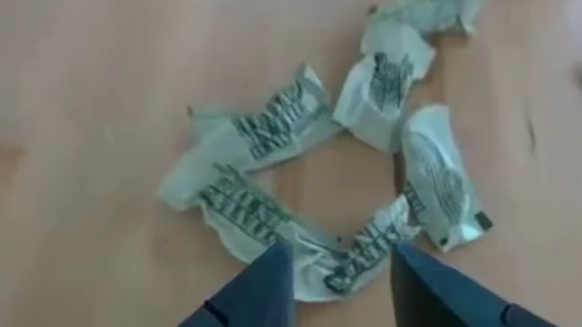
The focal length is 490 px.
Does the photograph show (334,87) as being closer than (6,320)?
No

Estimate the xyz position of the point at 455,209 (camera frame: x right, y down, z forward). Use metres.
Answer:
(0.056, 0.016, 0.165)

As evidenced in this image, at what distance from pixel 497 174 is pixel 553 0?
0.356 ft

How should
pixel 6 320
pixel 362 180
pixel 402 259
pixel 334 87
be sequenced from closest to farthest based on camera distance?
1. pixel 402 259
2. pixel 6 320
3. pixel 362 180
4. pixel 334 87

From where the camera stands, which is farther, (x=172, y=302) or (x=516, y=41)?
(x=516, y=41)

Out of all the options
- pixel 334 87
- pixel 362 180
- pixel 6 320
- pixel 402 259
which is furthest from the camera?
pixel 334 87

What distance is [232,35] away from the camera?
0.210 m

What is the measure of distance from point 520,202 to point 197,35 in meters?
0.143

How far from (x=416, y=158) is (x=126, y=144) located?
0.103 m

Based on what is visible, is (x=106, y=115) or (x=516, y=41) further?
(x=516, y=41)

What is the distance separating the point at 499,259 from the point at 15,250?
0.521 ft

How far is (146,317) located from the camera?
14.9 centimetres

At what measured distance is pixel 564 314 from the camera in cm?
15.5

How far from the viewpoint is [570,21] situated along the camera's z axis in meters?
0.227

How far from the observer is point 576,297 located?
15.9cm

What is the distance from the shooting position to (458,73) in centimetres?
20.7

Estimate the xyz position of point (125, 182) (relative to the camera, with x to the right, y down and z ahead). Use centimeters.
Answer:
(-5.7, 0.7, 17.2)

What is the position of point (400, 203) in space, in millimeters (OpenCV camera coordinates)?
(36, 13, 160)

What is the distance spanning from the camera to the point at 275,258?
96 millimetres

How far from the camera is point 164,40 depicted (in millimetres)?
207

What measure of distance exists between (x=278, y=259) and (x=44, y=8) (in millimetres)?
176

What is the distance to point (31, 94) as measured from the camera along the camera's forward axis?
189 mm
